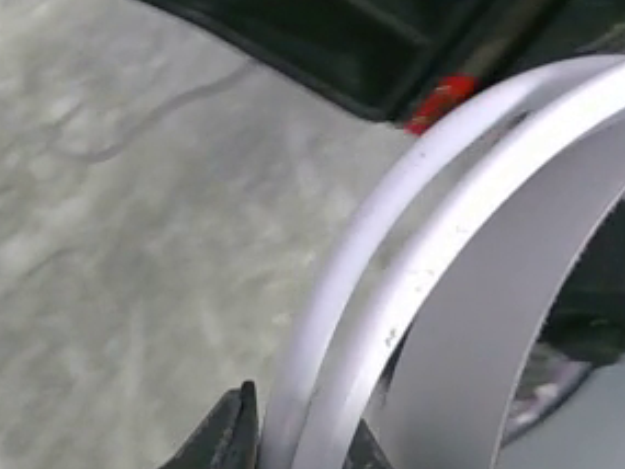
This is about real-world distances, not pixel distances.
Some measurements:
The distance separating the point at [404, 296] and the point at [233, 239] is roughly 34.7 centimetres.
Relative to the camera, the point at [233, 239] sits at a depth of 45.7 centimetres.
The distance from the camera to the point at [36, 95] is 39.2 centimetres.
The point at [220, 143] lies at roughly 45.5 centimetres from the camera.
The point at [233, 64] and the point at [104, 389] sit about 18.2 centimetres from each other.
